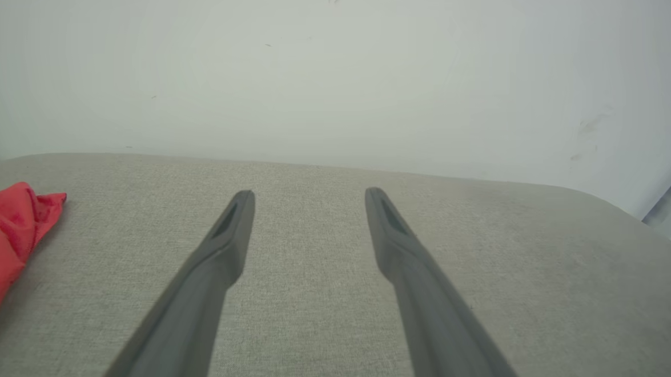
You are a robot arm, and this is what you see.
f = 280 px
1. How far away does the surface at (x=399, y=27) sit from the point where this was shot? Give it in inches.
20.2 in.
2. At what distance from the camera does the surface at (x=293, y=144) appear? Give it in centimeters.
59.9 cm.
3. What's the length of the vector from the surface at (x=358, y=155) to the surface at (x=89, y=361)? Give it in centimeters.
55.1 cm.
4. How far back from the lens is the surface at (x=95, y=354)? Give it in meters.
0.170 m.
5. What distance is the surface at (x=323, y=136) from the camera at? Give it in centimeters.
60.1 cm.
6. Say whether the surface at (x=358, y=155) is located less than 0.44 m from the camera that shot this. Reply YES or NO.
NO.
